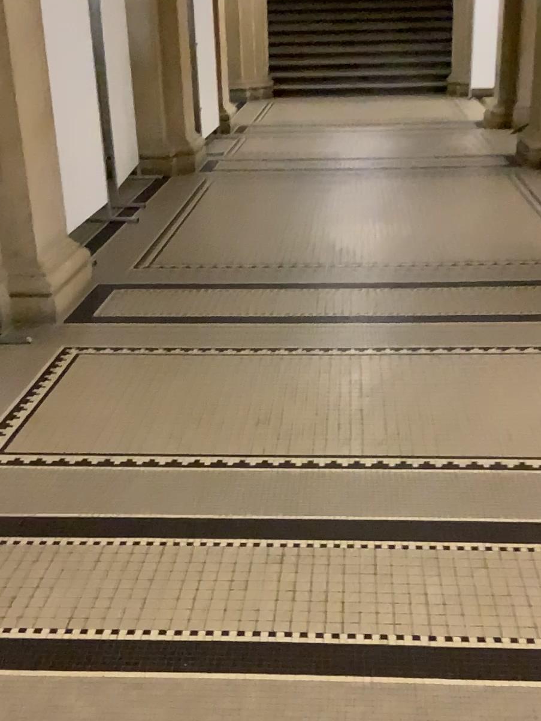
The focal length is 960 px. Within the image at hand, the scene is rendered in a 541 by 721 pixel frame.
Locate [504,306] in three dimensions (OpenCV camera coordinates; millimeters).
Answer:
(1197, -274, 4884)

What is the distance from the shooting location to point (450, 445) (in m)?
3.41

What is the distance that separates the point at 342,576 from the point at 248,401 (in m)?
1.34

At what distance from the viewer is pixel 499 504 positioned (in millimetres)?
2997

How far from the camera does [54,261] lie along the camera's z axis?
495cm

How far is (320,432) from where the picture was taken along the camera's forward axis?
3.57 m

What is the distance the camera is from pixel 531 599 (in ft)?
8.25

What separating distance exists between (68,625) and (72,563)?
0.32m

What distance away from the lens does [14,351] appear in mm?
4559

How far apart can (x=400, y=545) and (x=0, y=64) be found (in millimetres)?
3083

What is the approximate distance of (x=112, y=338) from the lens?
15.3 feet

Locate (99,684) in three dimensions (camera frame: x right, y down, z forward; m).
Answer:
(-0.40, 0.77, 2.26)

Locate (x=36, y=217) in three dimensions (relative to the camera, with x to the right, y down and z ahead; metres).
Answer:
(-1.16, -0.71, 4.81)

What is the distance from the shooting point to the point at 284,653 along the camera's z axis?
2.35 metres

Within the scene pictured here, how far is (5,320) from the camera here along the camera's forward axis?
473 centimetres
